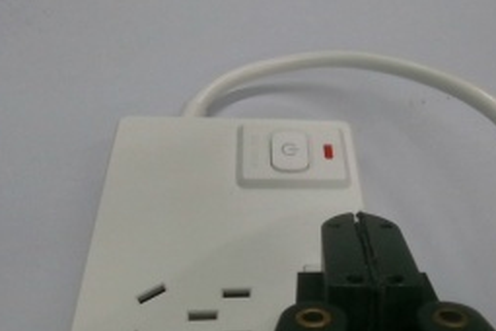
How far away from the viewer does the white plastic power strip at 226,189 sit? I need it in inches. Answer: 5.4 in
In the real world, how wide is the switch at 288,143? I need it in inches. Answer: 0.5 in
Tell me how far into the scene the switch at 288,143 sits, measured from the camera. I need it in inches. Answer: 5.8 in
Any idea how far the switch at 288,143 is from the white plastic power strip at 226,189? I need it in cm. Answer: 2.8 cm
